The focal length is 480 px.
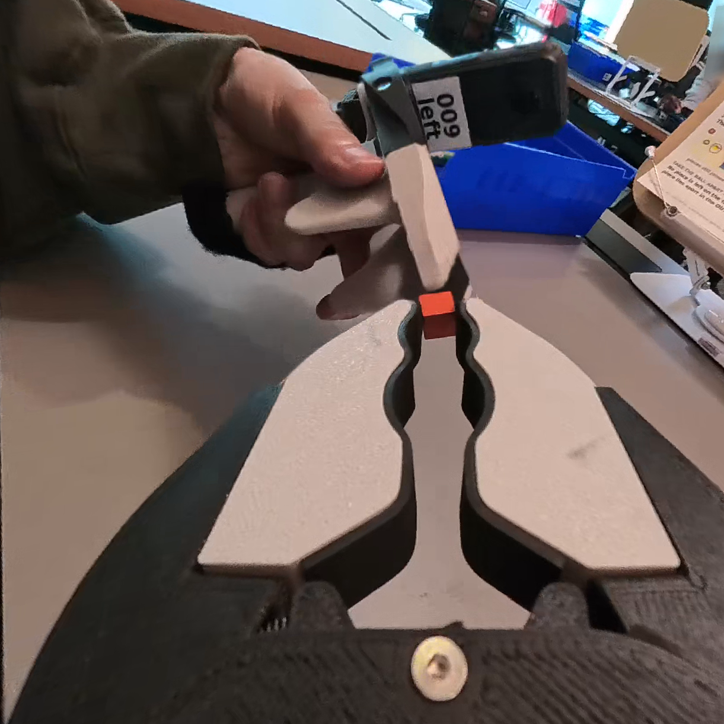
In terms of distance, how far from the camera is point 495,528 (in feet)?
0.224

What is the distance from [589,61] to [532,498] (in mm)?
2673

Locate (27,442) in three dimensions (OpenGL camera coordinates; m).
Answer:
(-0.137, -0.033, -0.233)

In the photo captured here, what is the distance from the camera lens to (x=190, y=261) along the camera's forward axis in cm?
34.5

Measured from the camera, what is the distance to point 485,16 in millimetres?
3189

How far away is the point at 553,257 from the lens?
525mm

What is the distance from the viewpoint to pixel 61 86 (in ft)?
0.710

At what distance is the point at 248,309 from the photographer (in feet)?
1.071

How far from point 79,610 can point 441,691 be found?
0.045m

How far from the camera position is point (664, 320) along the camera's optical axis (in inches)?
19.31

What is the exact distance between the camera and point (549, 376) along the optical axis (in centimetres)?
9.3

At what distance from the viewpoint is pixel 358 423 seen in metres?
0.088

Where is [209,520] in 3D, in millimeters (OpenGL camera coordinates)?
(-21, -23, -75)

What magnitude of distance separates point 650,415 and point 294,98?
346 mm

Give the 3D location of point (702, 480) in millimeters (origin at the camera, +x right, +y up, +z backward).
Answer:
(55, -19, -69)
